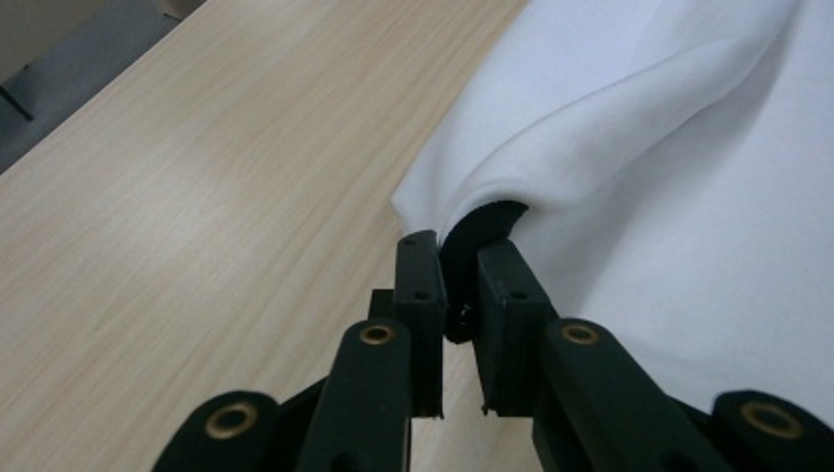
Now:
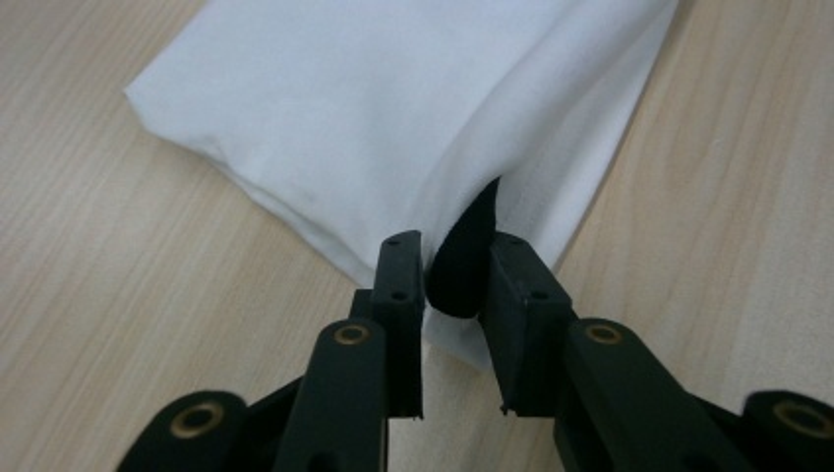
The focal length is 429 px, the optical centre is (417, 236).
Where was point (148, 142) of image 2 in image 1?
hidden
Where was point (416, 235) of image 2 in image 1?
on the gripper
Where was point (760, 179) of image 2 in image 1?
out of view
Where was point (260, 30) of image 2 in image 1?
[650, 252]
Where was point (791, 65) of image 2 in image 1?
out of view
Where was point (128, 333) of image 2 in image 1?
out of view
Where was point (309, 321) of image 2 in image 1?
out of view
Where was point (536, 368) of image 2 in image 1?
on the gripper
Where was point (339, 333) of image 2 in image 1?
on the gripper
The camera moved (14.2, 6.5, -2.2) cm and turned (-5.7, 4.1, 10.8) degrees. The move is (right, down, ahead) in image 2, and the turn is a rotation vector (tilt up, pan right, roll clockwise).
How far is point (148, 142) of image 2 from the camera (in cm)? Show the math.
In image 1: hidden, so can't triangulate
Depth by eye ≈ 18.1 cm
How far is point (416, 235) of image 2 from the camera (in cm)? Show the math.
In image 1: it moves with the camera, so can't triangulate
Depth by eye ≈ 10.5 cm
